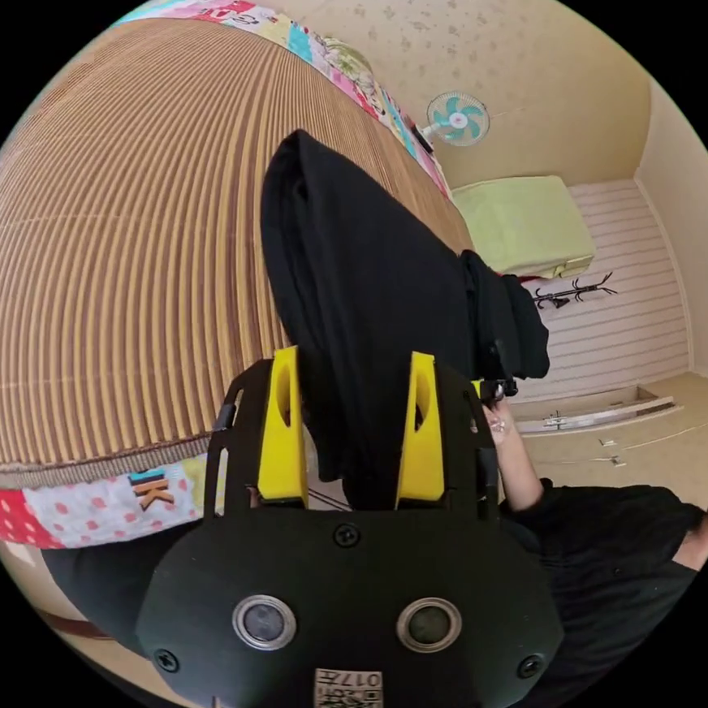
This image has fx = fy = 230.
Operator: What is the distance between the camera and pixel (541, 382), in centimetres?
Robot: 201.3 centimetres.
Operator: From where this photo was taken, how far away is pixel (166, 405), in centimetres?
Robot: 10.7 centimetres.
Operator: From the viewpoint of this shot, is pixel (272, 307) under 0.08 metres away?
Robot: No.
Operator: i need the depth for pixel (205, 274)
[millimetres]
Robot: 141 millimetres.
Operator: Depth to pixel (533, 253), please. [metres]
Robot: 1.580 metres.
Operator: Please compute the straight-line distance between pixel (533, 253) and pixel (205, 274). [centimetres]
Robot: 241.3 centimetres.
